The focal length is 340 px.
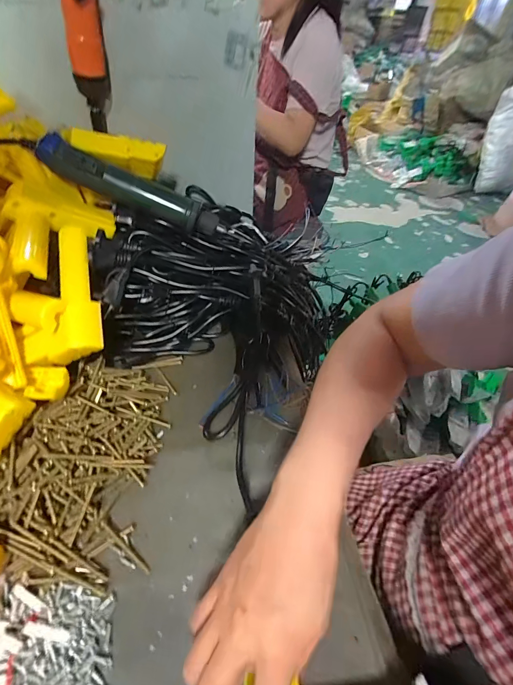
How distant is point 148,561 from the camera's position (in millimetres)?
271

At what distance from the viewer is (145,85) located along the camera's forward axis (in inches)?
19.61

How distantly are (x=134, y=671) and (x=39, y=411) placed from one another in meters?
0.222

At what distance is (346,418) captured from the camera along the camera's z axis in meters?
0.268

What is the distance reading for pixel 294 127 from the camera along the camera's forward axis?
2.942 feet

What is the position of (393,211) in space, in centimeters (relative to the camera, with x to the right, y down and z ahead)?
(97.4, -93.3, 240.9)

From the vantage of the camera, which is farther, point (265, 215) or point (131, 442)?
point (265, 215)

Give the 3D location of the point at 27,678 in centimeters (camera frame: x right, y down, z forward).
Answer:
(-14.7, 21.5, 21.8)

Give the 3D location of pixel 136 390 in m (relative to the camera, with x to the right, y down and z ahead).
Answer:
(-0.131, 0.053, 0.371)

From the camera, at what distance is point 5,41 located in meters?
0.417

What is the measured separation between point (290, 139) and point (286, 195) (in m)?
0.156

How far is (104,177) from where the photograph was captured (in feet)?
1.362

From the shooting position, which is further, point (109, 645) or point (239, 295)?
point (239, 295)

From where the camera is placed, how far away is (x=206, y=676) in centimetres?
19.0

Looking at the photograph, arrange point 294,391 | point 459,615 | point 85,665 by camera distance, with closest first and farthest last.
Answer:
point 85,665, point 459,615, point 294,391

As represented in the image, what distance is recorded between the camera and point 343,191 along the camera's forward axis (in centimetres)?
252.0

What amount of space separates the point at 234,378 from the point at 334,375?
14.1 cm

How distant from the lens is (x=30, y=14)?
0.394 meters

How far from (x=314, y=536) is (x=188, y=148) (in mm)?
631

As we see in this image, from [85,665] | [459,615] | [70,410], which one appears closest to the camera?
[85,665]

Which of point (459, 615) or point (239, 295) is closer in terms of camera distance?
point (459, 615)

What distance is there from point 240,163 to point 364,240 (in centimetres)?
160.6

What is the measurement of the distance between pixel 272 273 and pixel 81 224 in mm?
242
